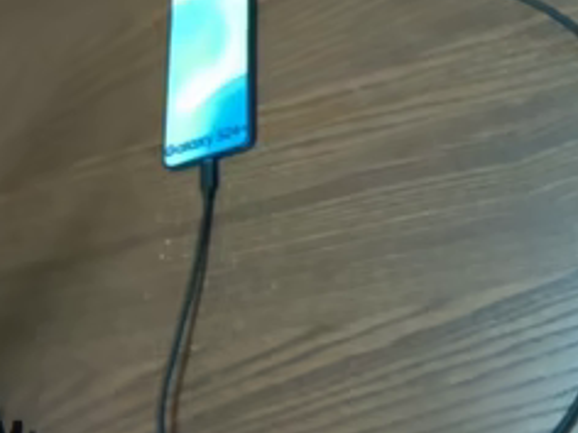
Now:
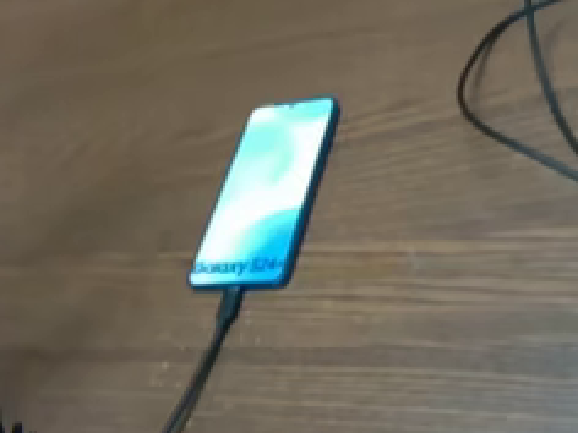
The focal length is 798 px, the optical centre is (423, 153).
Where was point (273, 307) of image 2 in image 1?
[247, 167]
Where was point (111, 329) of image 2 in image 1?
[109, 224]
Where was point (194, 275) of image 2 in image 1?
[168, 158]
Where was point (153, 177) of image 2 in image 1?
[98, 80]
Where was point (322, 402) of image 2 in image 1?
[315, 235]
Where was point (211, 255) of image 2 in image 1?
[178, 137]
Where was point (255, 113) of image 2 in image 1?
out of view
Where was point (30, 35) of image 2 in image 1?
out of view
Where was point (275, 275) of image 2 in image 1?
[241, 139]
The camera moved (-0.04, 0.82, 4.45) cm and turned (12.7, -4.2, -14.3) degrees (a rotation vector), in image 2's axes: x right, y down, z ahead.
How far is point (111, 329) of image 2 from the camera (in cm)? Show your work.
Match in image 1: (109, 224)
Lens distortion: small
Without the rotation = (109, 224) rotated by (-12.7, 4.2, 14.3) degrees = (135, 328)
Parallax in x = 135 - 111 = 24 px
Pixels from centre = 135 - 423 = -288 px
Depth = (focal length · move right - pixels from centre · move ahead) / parallax = (798 · (-0.04) - (-288) · 4.45) / 24 = (-31.92 - (-1281.6)) / 24 = 1249.68 / 24 = 52.1 cm
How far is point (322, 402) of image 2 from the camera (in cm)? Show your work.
Match in image 1: (315, 235)
Lens distortion: small
Without the rotation = (315, 235) rotated by (-12.7, 4.2, 14.3) degrees = (330, 394)
Parallax in x = 330 - 322 = 8 px, too small to triangulate
Estimated depth ≈ 44.2 cm
